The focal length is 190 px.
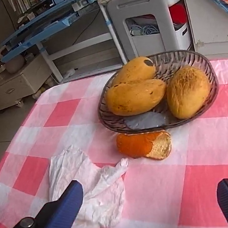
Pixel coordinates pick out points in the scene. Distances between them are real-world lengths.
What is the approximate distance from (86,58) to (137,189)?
149.1 centimetres

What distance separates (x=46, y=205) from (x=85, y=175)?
3.81 inches

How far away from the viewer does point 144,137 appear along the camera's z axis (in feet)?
0.574

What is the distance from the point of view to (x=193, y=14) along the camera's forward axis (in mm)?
849

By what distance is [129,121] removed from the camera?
8.69 inches

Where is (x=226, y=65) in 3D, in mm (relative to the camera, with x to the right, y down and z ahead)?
(148, -70, 223)

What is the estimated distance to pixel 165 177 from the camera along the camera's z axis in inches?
6.09

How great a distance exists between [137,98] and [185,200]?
0.113 meters

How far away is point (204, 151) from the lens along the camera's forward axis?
154 millimetres

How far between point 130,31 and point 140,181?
3.377ft

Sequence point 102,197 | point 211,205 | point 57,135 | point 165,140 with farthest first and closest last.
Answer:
point 57,135 > point 165,140 > point 102,197 > point 211,205

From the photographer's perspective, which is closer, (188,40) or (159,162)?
(159,162)

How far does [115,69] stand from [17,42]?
69.0 cm

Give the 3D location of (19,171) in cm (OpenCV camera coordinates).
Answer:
(-14.2, 7.8, 24.9)

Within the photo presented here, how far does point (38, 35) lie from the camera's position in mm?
848

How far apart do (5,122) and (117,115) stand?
172.0 cm

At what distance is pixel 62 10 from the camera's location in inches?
34.20

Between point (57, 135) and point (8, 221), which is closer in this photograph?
point (8, 221)

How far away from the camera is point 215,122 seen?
170 millimetres

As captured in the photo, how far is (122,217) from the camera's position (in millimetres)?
145

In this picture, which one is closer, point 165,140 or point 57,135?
point 165,140

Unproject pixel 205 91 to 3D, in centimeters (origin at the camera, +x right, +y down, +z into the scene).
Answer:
(9.1, -2.4, 17.7)

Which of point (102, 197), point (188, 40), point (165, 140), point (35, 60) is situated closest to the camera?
point (102, 197)
